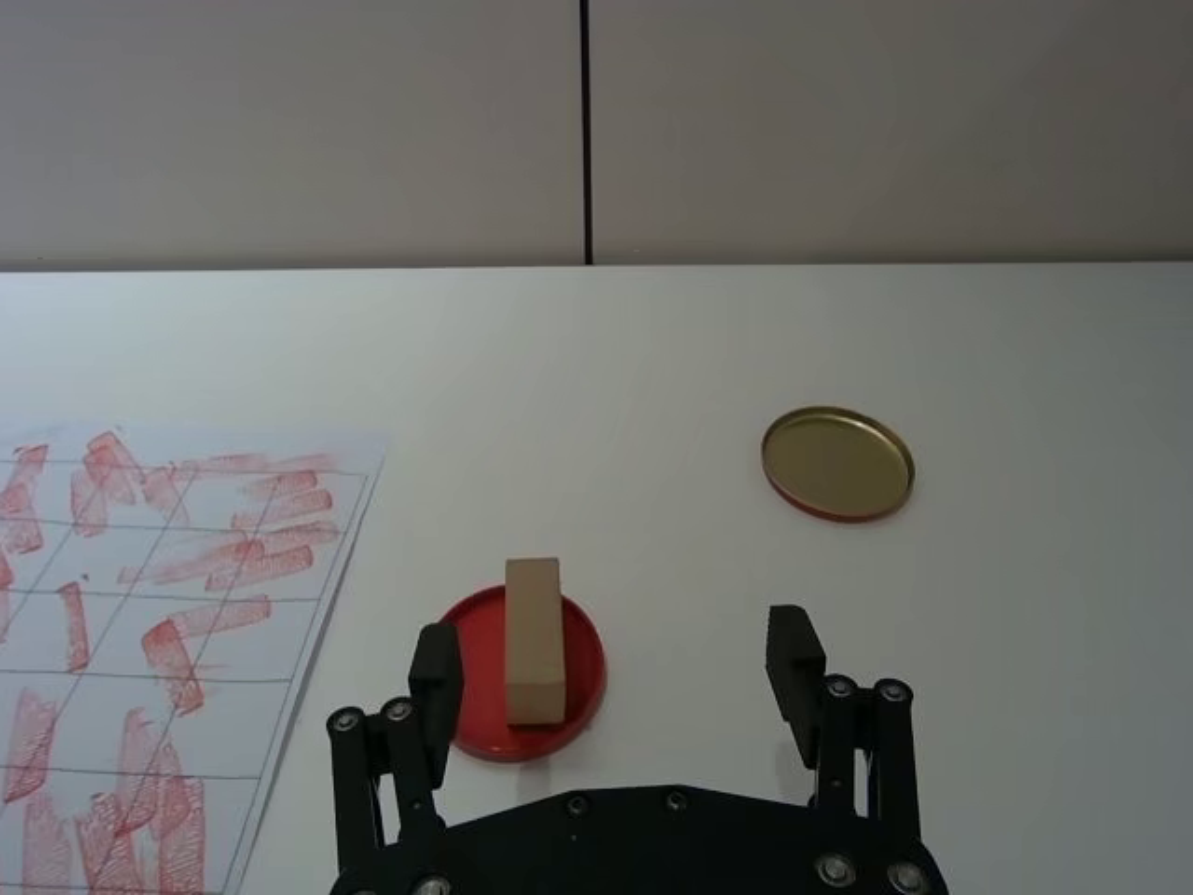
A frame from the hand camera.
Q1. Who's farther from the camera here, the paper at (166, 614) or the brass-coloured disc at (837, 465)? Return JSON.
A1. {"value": "brass-coloured disc"}

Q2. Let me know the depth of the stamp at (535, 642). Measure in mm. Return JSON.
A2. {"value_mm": 223}

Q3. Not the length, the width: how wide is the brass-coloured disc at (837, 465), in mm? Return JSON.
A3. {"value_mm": 68}

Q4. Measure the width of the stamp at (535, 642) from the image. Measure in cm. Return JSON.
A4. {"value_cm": 2}

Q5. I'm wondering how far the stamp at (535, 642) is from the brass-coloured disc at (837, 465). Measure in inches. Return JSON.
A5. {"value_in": 7}

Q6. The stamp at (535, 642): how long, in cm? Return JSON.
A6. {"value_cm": 5}

